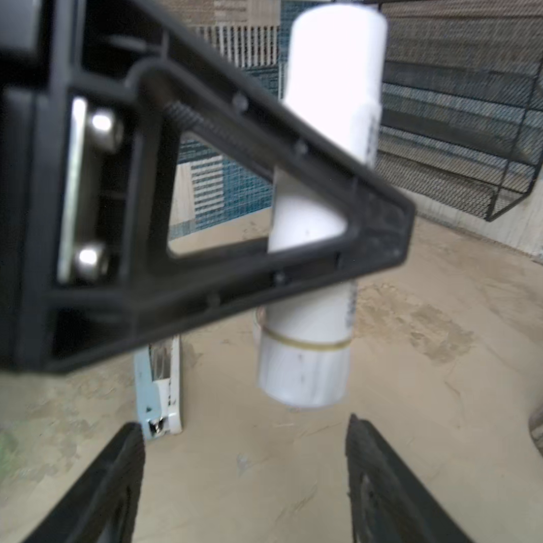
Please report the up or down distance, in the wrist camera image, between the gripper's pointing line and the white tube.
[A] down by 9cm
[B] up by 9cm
B

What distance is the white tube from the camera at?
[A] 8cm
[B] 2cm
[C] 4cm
A

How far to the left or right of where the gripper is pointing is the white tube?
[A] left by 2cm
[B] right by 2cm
B

